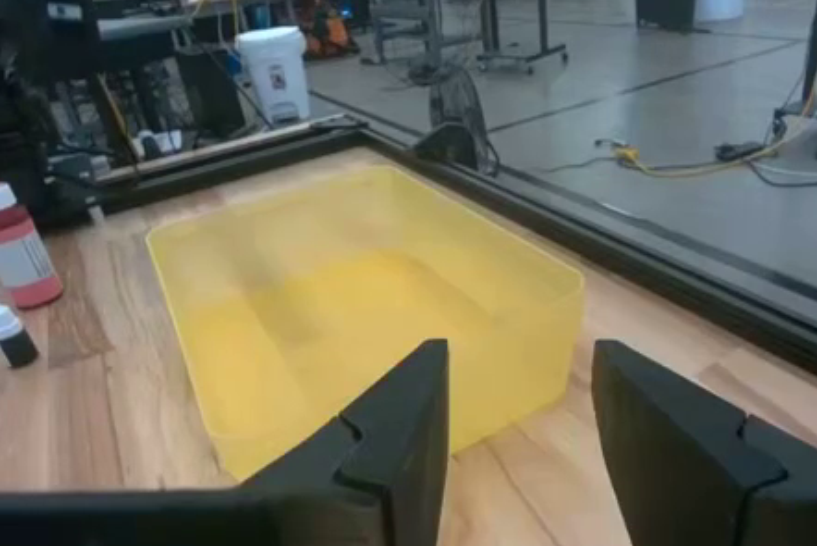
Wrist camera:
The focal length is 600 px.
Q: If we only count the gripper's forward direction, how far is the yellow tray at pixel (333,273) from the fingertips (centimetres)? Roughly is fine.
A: About 34 cm, forward only.
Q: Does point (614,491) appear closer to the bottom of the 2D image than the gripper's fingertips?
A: Yes.
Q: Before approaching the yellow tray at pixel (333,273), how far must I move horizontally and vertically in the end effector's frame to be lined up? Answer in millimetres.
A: Shift 115 mm to the left and 121 mm down.
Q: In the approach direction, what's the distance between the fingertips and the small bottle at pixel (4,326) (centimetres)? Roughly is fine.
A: The small bottle at pixel (4,326): 25 cm.
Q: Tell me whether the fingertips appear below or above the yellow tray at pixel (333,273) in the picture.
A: The fingertips appear below the yellow tray at pixel (333,273) in the picture.
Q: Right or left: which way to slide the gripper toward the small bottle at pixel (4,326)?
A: It's left for the small bottle at pixel (4,326).
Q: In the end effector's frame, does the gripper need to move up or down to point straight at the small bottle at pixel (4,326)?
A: Move the gripper down.
